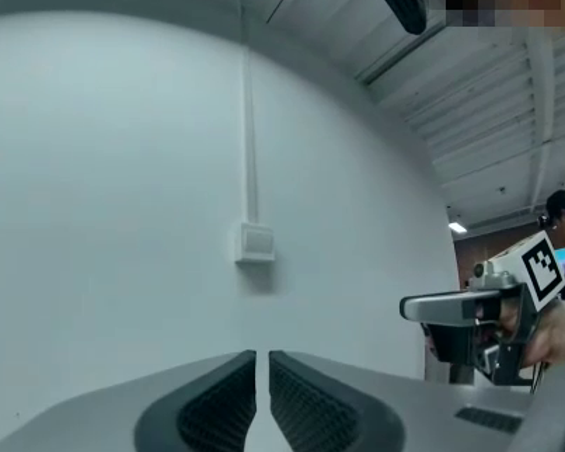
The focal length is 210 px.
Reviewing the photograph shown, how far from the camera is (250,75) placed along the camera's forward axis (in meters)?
0.703

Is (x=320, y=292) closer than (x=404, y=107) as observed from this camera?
Yes

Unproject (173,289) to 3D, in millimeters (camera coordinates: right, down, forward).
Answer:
(-216, 125, 372)

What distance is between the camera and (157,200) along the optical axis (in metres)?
0.404

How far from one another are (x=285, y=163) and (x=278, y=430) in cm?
75.6

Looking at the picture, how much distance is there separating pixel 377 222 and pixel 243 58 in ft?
2.822

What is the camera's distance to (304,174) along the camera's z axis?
27.31 inches

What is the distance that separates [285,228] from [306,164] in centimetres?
25.9

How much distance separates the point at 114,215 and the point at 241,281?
0.308m

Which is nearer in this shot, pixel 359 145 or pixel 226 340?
pixel 226 340

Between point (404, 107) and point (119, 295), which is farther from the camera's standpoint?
point (404, 107)

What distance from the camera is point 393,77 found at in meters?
1.276

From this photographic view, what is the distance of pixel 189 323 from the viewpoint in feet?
1.216

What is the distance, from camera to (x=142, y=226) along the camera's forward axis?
370 mm

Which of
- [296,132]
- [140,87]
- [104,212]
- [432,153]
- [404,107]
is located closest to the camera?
[104,212]

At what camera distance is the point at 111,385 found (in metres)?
0.245

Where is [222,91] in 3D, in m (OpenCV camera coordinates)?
(-0.178, -0.427, 0.600)

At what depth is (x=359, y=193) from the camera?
865mm

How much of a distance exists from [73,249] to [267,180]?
491mm

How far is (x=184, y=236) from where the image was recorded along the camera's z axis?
41.6 centimetres

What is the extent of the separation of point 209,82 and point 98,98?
13.03 inches

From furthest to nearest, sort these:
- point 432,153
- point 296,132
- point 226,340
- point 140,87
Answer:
point 432,153
point 296,132
point 140,87
point 226,340

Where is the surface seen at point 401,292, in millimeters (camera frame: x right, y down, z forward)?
(546, 289, 879)
